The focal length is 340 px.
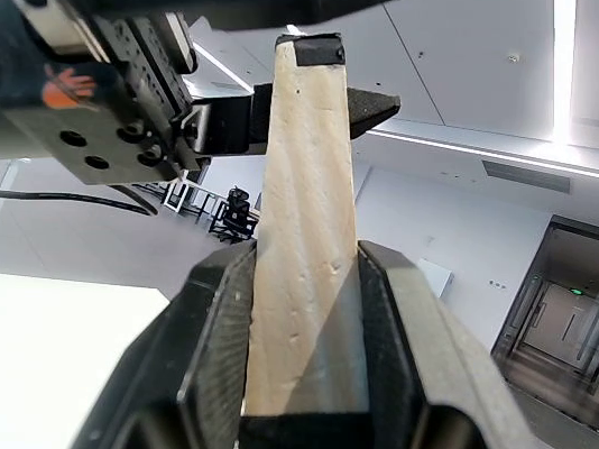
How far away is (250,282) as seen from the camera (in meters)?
0.09

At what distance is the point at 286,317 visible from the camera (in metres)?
0.09

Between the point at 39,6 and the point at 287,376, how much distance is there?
0.12 m

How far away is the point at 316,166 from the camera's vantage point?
0.10 metres

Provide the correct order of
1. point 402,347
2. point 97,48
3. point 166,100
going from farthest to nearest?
point 166,100 > point 97,48 > point 402,347

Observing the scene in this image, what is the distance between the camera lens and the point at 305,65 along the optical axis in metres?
0.12

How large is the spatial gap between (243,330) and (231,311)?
0.01 m

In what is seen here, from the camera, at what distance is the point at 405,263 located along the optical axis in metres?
0.08

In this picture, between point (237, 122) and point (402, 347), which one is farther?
point (237, 122)

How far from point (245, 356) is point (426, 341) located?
0.138 ft

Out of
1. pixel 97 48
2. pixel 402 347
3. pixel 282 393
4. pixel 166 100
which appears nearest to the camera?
pixel 402 347

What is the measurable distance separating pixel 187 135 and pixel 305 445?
0.13 metres

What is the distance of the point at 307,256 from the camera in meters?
0.09

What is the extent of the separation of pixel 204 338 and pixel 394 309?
0.114ft

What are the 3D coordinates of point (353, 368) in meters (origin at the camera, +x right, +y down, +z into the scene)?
(0.013, 0.034, 0.079)

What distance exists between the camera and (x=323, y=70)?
0.399 feet

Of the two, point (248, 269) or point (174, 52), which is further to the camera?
point (174, 52)

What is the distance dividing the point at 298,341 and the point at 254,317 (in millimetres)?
13

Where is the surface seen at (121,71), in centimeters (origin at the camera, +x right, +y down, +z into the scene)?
(-5.8, -5.0, 11.4)

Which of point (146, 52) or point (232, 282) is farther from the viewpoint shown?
point (146, 52)

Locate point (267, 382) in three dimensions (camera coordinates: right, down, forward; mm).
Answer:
(-7, 36, 79)

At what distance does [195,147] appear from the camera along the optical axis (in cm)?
15.9

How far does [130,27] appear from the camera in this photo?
0.12 meters
